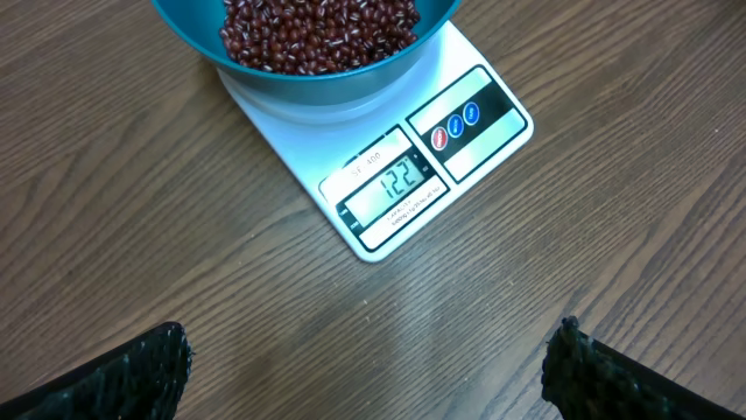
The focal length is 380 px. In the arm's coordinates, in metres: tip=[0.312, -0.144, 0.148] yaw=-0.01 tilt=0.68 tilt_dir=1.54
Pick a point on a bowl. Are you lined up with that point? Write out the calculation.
Bowl: at (305, 82)
Where the gripper would land if lowered straight down: (369, 314)
Error right in the image ≈ -0.030 m
Error up in the image ≈ 0.106 m
Image right, in the arm's axes = (cos(yaw), sin(yaw)) = (cos(-0.01), sin(-0.01)) = (1.000, -0.010)
Image up, in the arm's axes = (-sin(yaw), cos(yaw)) = (0.010, 1.000)
Move = error right × image right + error up × image up = -0.030 × (1.000, -0.010) + 0.106 × (0.010, 1.000) = (-0.029, 0.106) m
New position = tip + move = (0.312, -0.144) + (-0.029, 0.106) = (0.283, -0.038) m
Length of the move = √((-0.029)² + 0.106²) = 0.110 m
Lined up (within 0.02 m)? 0.110 ≥ 0.02, so no
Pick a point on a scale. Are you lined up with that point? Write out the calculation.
Scale: at (421, 163)
Where the gripper would land if lowered straight down: (369, 314)
Error right in the image ≈ 0.033 m
Error up in the image ≈ 0.097 m
Image right, in the arm's axes = (cos(yaw), sin(yaw)) = (cos(-0.01), sin(-0.01)) = (1.000, -0.010)
Image up, in the arm's axes = (-sin(yaw), cos(yaw)) = (0.010, 1.000)
Move = error right × image right + error up × image up = 0.033 × (1.000, -0.010) + 0.097 × (0.010, 1.000) = (0.034, 0.097) m
New position = tip + move = (0.312, -0.144) + (0.034, 0.097) = (0.346, -0.047) m
Length of the move = √(0.034² + 0.097²) = 0.103 m
Lined up (within 0.02 m)? 0.103 ≥ 0.02, so no
